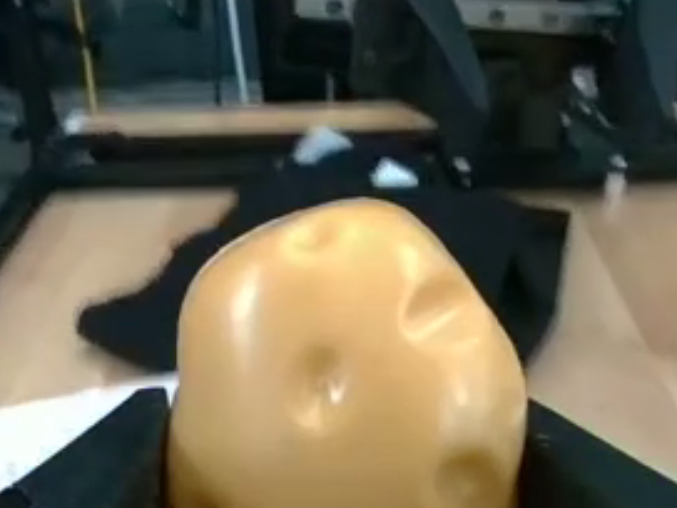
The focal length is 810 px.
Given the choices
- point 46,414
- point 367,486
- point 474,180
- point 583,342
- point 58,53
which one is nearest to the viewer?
point 367,486

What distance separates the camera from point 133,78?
297.4 centimetres

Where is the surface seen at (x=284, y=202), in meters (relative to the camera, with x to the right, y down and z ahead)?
(-0.037, -0.034, 0.539)

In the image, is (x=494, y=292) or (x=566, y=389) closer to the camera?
(x=566, y=389)

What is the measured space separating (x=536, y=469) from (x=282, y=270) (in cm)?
3.3

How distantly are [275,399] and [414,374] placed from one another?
0.014 metres

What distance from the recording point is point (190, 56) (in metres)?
3.020

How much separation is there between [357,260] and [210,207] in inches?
19.79

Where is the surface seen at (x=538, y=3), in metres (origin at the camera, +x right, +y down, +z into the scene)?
(0.073, -0.093, 0.314)

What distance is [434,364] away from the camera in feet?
0.265

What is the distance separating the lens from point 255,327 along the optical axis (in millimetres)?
82

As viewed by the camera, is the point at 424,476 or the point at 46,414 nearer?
the point at 424,476

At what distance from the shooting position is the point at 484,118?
250mm

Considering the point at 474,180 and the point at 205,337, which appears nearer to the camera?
the point at 205,337

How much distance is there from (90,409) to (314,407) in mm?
206

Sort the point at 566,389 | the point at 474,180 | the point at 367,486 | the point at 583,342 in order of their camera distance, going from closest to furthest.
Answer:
1. the point at 367,486
2. the point at 566,389
3. the point at 583,342
4. the point at 474,180

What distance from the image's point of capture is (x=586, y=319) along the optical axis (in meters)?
0.457

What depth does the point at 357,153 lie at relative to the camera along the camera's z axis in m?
0.585

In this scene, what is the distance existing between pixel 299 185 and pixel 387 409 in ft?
1.572

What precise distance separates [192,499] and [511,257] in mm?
405

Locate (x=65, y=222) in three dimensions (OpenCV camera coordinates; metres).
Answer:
(-0.195, -0.022, 0.560)

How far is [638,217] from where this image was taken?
562 mm

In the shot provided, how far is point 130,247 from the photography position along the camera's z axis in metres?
0.527
